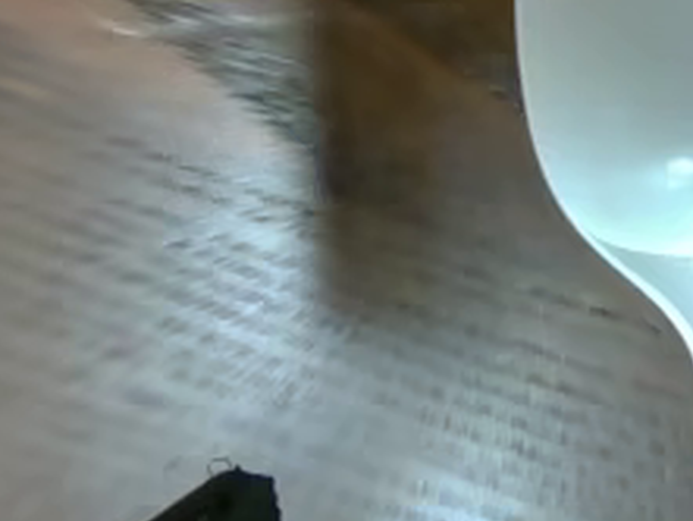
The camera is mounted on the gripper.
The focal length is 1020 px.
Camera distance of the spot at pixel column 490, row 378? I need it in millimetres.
122mm.

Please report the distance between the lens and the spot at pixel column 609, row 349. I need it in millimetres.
117mm.

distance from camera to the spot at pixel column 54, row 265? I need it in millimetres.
125mm.

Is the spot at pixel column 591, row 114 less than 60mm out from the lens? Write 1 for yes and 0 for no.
0

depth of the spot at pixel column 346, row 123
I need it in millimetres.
111mm.

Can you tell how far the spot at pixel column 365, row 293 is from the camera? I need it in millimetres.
120mm.

